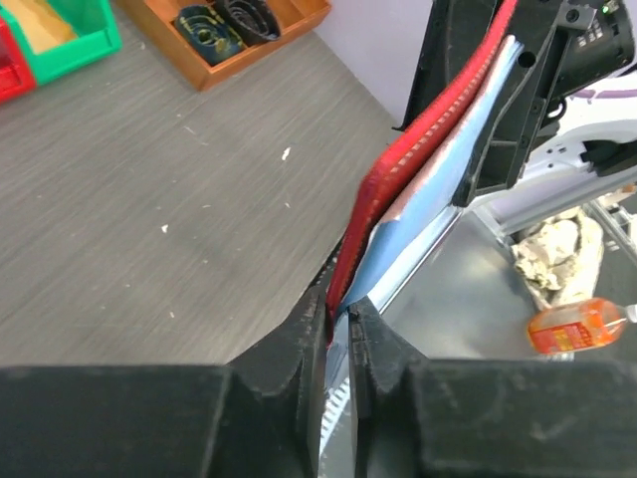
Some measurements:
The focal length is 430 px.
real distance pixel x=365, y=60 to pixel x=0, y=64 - 23.4 inches
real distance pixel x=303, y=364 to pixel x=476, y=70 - 3.5 inches
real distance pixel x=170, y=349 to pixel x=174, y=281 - 3.1 inches
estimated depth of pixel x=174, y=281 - 20.4 inches
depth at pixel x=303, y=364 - 3.1 inches
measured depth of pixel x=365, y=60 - 33.3 inches
